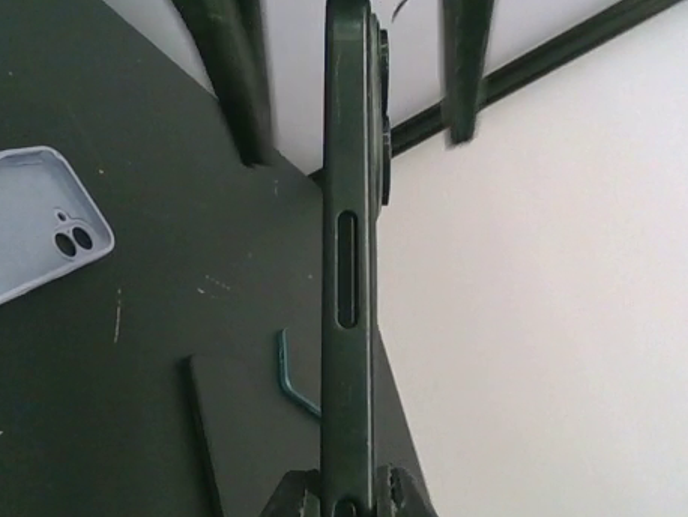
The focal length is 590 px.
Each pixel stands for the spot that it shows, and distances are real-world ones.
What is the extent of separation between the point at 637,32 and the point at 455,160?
281mm

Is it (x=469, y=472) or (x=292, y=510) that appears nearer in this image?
(x=292, y=510)

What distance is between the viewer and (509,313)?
754mm

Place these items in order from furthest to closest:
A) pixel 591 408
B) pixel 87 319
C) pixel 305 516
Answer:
pixel 591 408, pixel 87 319, pixel 305 516

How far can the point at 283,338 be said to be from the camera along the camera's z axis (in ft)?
1.781

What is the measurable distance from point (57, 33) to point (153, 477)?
0.338 meters

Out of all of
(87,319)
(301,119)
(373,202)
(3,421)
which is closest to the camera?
(373,202)

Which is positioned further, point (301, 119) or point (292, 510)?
point (301, 119)

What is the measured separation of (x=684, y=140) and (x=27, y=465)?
0.756m

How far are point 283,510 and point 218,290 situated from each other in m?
0.425

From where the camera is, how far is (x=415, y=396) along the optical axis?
77.9 cm

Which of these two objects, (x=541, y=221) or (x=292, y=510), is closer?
(x=292, y=510)

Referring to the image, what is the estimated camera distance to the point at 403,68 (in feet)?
2.617

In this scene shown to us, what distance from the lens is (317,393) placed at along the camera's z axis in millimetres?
555

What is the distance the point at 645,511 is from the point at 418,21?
615 millimetres

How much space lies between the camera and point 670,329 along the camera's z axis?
65.8 centimetres

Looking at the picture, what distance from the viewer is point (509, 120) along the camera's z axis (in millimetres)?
844

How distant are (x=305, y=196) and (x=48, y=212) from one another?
462 mm

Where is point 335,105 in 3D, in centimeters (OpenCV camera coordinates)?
(-0.1, -2.5, 9.7)

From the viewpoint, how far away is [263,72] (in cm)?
15.1

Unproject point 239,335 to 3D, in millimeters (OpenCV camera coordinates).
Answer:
(-87, 64, 485)

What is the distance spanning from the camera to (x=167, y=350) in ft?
1.293

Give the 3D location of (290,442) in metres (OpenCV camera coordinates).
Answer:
(-0.044, 0.153, 0.479)
